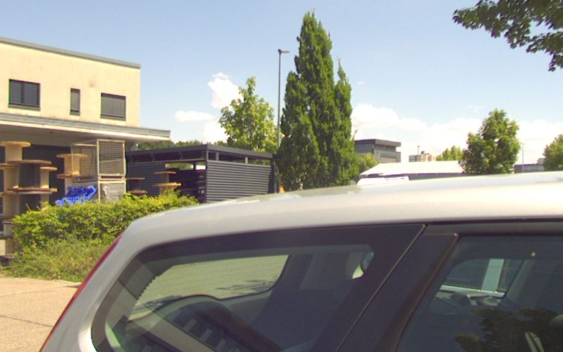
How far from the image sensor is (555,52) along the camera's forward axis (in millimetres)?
11159

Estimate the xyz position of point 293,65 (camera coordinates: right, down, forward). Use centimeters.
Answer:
(50, -481, 2799)

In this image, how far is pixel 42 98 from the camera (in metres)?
30.5

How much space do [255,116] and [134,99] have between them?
706 centimetres

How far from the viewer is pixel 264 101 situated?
35896mm

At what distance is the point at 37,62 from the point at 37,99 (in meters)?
1.83

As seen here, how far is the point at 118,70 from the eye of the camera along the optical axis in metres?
34.0

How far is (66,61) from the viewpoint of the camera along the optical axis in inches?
1241

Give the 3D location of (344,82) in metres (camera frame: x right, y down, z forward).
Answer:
(2.66, -3.91, 27.22)

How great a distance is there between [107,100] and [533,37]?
26.6m

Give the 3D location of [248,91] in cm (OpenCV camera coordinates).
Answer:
(-193, -462, 3518)

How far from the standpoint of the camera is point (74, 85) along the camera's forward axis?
31863 mm

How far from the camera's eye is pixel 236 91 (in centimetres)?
3490

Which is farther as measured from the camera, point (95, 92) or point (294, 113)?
point (95, 92)

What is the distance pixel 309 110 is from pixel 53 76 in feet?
44.0

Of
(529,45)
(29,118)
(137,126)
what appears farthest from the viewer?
(137,126)

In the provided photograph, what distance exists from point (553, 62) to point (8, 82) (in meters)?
25.9

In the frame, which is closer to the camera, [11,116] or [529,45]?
[529,45]

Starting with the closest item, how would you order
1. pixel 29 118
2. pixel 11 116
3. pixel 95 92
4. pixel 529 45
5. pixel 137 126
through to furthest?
pixel 529 45
pixel 11 116
pixel 29 118
pixel 95 92
pixel 137 126

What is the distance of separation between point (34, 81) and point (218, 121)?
10265mm

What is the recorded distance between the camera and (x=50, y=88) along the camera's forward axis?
30.8m

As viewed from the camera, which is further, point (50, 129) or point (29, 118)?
point (29, 118)

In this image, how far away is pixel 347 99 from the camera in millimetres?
27325
